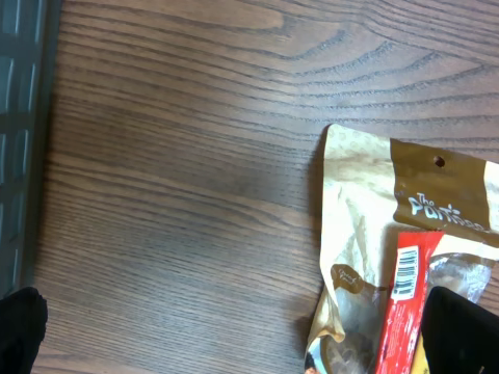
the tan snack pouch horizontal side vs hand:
right
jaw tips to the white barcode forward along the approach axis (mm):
88
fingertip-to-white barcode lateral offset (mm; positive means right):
106
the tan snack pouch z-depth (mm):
214
